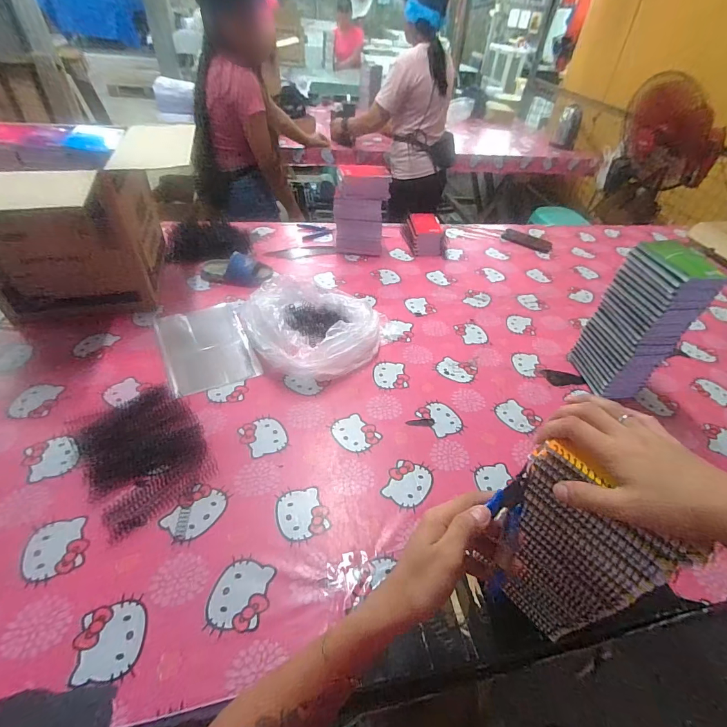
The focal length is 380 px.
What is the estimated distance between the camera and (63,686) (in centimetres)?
40.8

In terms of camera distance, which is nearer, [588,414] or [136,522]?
[588,414]

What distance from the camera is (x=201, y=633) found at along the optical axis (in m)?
0.447

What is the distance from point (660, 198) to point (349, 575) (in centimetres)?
241.4

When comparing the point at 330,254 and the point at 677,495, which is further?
the point at 330,254

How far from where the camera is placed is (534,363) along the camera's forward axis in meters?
0.848

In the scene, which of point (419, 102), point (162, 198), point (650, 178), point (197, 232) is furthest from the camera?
point (162, 198)

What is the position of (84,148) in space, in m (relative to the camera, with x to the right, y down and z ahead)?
(-0.561, -0.432, 0.809)

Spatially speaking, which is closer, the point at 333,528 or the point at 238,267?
the point at 333,528

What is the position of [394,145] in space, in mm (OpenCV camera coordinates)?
(161, -1078, 1923)

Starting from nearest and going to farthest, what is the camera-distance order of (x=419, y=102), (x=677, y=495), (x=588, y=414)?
(x=677, y=495) < (x=588, y=414) < (x=419, y=102)

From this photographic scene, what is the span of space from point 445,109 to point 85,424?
1.957 meters

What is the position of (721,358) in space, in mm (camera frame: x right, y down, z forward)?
(908, -10, 918)

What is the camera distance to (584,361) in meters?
0.815

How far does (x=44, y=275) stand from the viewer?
0.832 metres

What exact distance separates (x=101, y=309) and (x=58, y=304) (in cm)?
8.5

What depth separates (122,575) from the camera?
19.36 inches

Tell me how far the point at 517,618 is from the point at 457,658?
101 millimetres

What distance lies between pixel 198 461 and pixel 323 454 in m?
0.200

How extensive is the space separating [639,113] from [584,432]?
7.345 feet

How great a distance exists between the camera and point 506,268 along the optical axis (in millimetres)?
1180

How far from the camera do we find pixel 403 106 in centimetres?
177.4

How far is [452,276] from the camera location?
112.0 centimetres
